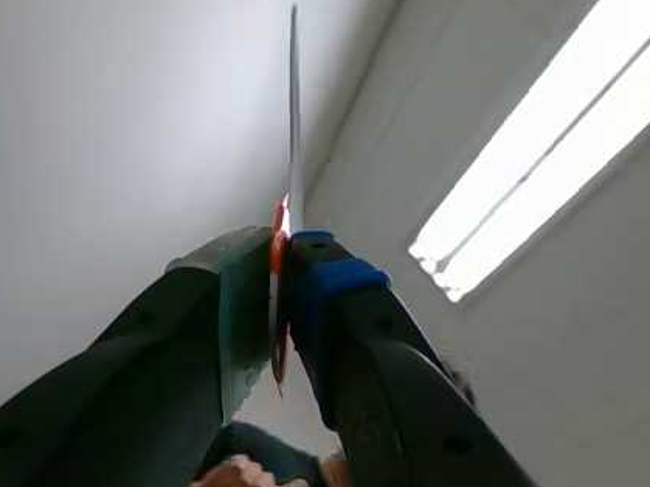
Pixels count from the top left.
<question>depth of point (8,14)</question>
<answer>Point (8,14) sits about 101.4 centimetres away.</answer>
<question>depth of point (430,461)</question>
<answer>Point (430,461) sits about 6.4 centimetres away.</answer>
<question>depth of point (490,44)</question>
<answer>Point (490,44) sits about 148.5 centimetres away.</answer>
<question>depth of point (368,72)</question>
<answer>Point (368,72) sits about 186.4 centimetres away.</answer>
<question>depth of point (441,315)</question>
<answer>Point (441,315) sits about 206.6 centimetres away.</answer>
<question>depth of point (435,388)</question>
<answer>Point (435,388) sits about 7.4 centimetres away.</answer>
